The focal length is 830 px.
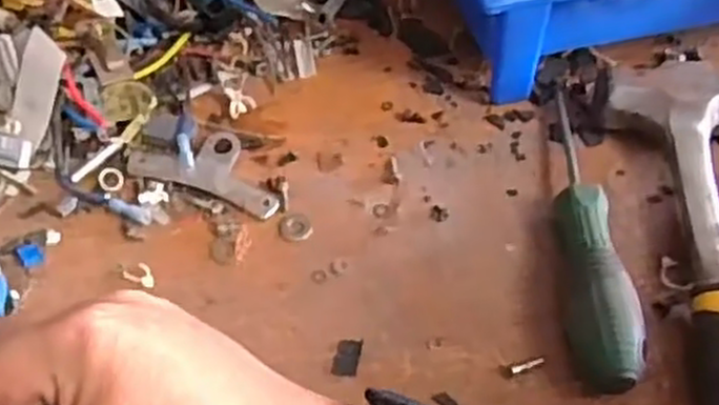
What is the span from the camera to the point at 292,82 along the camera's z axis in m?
0.50

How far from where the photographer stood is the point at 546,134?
1.592 feet

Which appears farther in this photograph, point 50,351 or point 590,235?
point 590,235

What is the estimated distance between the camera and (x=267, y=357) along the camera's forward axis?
398mm

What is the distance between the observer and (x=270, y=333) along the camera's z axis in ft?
1.33

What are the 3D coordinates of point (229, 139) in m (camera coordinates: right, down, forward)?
(-0.073, -0.036, 0.470)

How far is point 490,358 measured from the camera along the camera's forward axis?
40.0 cm

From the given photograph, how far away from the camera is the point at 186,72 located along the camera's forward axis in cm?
50.4

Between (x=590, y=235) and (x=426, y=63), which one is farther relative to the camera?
(x=426, y=63)

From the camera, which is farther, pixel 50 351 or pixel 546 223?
pixel 546 223

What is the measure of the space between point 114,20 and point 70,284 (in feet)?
0.57

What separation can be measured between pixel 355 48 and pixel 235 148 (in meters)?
0.11

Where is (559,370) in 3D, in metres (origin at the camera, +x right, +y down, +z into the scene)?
(0.096, 0.080, 0.393)

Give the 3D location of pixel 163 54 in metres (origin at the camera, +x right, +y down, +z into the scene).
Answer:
(-0.118, -0.089, 0.504)

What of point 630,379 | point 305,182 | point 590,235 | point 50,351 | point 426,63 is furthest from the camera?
point 426,63

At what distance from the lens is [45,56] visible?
1.539 ft

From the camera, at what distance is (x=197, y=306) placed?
414 mm

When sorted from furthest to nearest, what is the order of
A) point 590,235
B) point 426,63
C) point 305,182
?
point 426,63 > point 305,182 > point 590,235

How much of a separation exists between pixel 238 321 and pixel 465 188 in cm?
14.4

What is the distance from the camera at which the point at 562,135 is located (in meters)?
0.48

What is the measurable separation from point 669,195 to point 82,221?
320 millimetres

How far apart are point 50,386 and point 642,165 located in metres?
0.35

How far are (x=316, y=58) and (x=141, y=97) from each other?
0.11 metres
